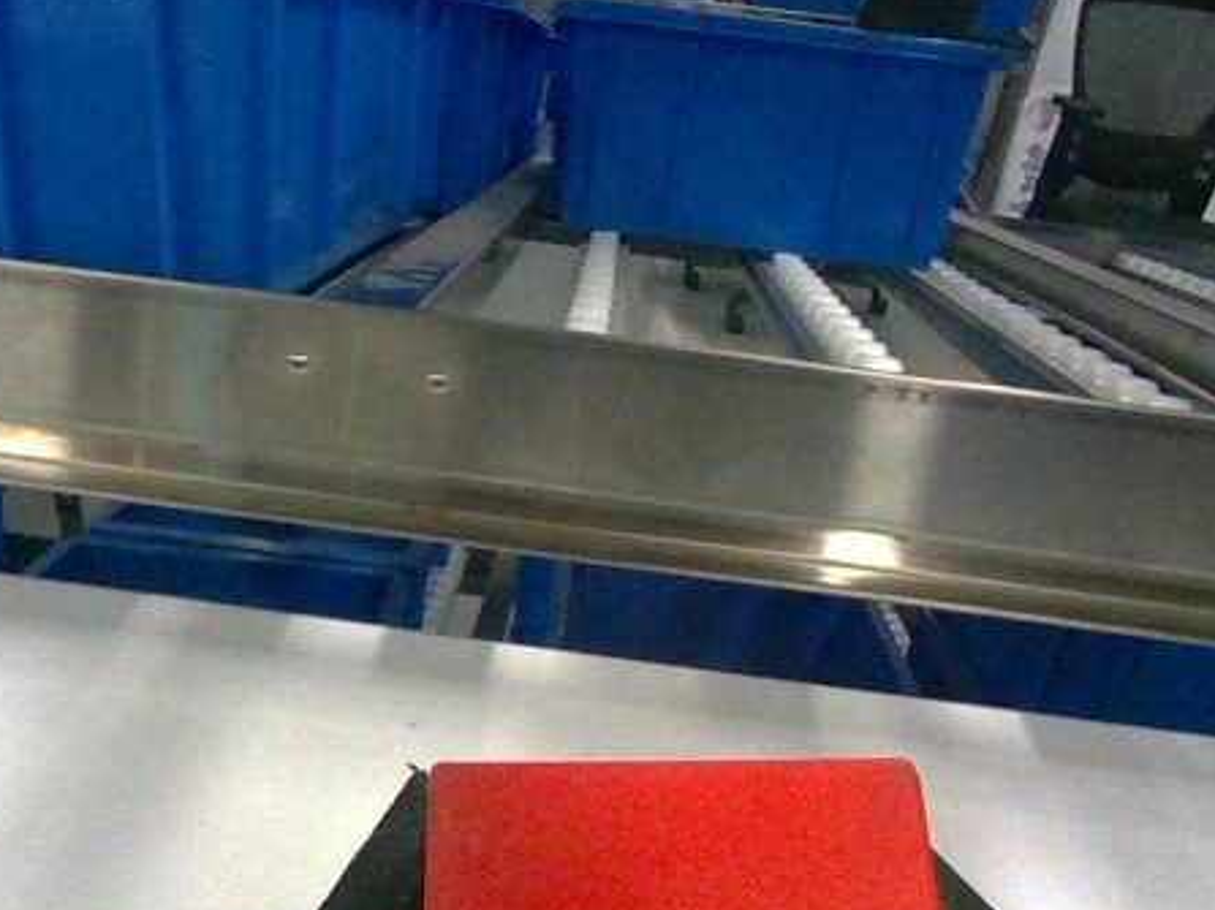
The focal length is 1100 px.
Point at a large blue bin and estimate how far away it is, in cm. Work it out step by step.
Location: (727, 129)
Edges: (556, 107), (963, 159)
Apparent size = sqrt((963 - 556)^2 + (159 - 107)^2) = 410 px
Real size: about 33.2 cm
Depth = focal length * real size / apparent size = 1100 * 33.2 / 410 = 89.1 cm
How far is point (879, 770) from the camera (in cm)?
7.8
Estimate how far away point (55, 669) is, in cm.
50.8
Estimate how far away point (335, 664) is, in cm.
53.1
